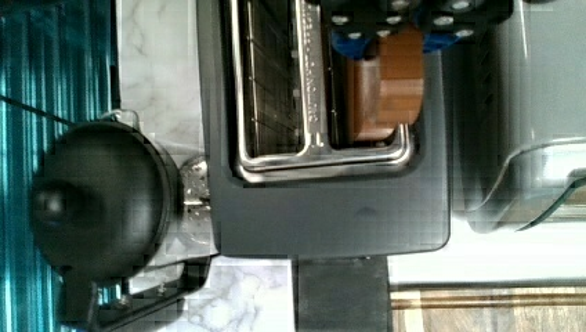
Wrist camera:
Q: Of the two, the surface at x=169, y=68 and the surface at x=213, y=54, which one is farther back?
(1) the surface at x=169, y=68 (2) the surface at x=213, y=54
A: 1
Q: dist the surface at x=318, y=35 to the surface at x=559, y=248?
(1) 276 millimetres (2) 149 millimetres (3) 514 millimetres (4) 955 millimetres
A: 1
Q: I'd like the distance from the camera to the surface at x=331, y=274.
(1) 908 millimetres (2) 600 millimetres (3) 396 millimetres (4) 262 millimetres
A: 4
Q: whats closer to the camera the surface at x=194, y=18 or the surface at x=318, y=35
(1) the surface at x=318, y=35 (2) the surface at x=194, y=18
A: 1
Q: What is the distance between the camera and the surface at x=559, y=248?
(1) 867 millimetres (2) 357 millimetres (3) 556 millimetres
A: 2
